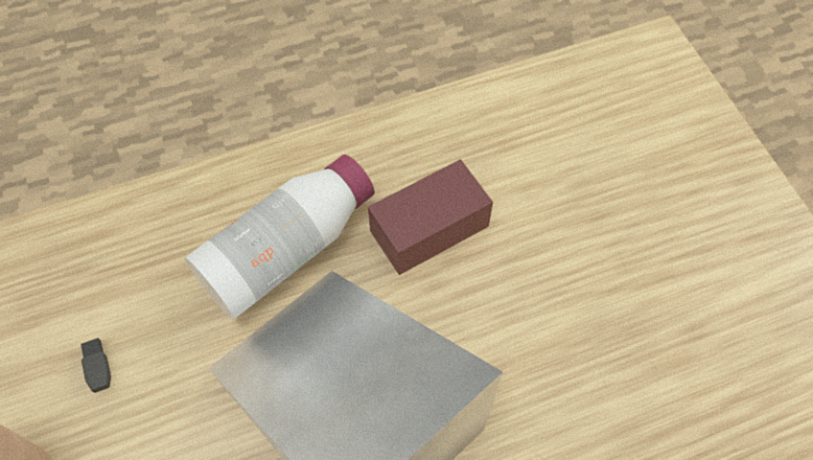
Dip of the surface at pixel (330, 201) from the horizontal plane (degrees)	40 degrees
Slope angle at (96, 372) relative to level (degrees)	1 degree
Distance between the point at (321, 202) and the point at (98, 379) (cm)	15.1cm
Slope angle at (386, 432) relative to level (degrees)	37 degrees
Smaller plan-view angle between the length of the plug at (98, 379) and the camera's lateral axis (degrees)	69 degrees
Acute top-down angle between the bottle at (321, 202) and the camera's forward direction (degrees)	48 degrees
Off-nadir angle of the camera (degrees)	28 degrees
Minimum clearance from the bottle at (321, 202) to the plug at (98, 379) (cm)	6.1cm
